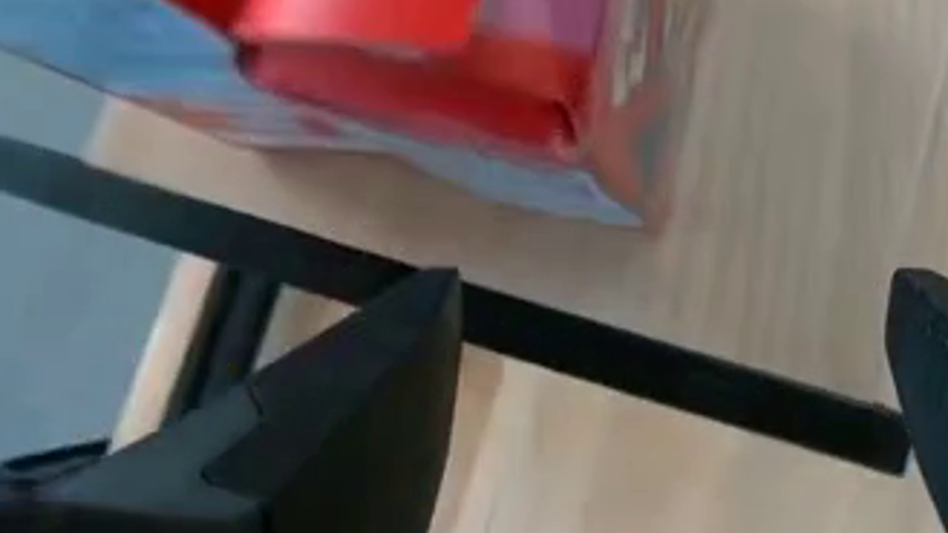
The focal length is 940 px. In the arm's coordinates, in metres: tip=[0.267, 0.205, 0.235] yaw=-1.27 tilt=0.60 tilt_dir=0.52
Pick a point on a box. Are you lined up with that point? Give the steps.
Box: at (476, 4)
Where the gripper would land if lowered vertically: (717, 342)
Gap right in the picture ≈ -0.018 m
Gap up in the picture ≈ 0.029 m
Picture right, in the arm's axes = (cos(yaw), sin(yaw)) = (cos(-1.27), sin(-1.27)) = (0.296, -0.955)
Picture up, in the arm's axes = (-sin(yaw), cos(yaw)) = (0.955, 0.296)
Move = gap right × picture right + gap up × picture up = -0.018 × (0.296, -0.955) + 0.029 × (0.955, 0.296) = (0.022, 0.026) m
Goal = tip + move = (0.267, 0.205) + (0.022, 0.026) = (0.289, 0.231) m
Length of the move = √(0.022² + 0.026²) = 0.034 m
Lined up (within 0.02 m)? 0.034 ≥ 0.02, so no
